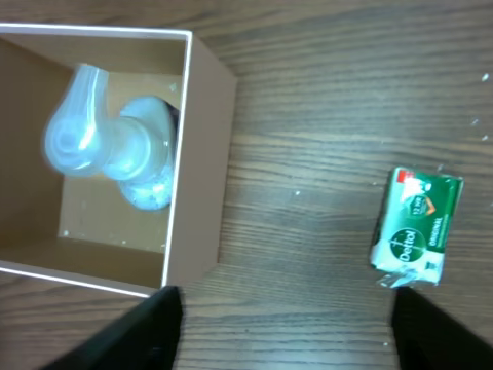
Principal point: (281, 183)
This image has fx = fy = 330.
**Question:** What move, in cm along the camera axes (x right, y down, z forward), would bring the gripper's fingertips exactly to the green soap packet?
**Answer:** (11.4, -2.3, 17.3)

